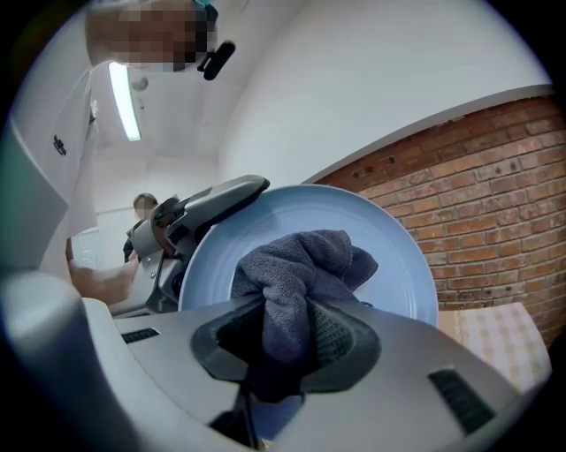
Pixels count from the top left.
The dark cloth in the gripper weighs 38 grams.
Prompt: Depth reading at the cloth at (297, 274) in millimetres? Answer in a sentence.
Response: Looking through the camera, the cloth at (297, 274) is about 91 millimeters away.

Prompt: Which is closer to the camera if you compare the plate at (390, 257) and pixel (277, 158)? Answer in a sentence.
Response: Between the plate at (390, 257) and pixel (277, 158), the lens is nearest to the plate at (390, 257).

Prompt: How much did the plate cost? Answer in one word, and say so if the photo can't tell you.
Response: Unknown

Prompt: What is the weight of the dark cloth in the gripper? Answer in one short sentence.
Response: The dark cloth weighs 38 grams.

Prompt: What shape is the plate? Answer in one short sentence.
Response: The plate is round.

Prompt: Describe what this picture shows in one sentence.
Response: A gripper holds a dark grey-blue cloth in front of a light blue plate held by another robotic gripper, with a brick wall and a white wall behind.

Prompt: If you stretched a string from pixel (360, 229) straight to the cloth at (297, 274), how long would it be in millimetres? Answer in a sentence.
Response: A string stretched from pixel (360, 229) to the cloth at (297, 274) would measure 125 millimeters.

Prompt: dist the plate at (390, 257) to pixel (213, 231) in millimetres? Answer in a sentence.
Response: The real-world distance between the plate at (390, 257) and pixel (213, 231) is approximately 223 millimeters.

